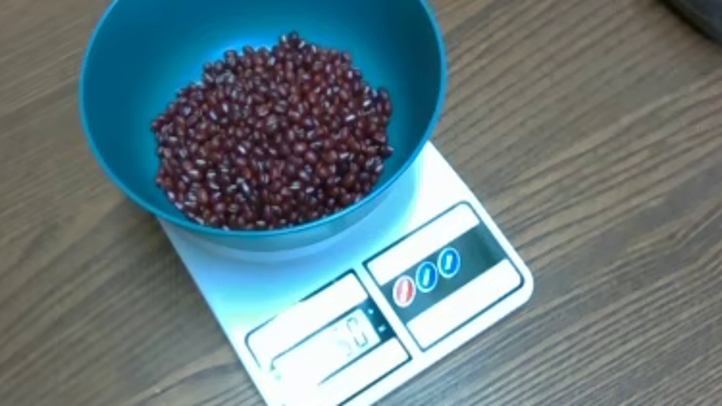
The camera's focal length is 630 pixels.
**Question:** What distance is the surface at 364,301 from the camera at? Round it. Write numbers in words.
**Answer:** Thirteen inches.

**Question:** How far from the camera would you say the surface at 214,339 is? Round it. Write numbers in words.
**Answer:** Thirteen inches.

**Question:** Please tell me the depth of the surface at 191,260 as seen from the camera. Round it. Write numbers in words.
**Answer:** Thirteen inches.

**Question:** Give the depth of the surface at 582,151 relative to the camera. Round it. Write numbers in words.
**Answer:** Fifteen inches.

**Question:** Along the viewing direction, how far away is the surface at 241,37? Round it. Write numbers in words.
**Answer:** Fourteen inches.

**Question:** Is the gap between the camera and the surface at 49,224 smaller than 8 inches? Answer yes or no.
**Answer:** No.

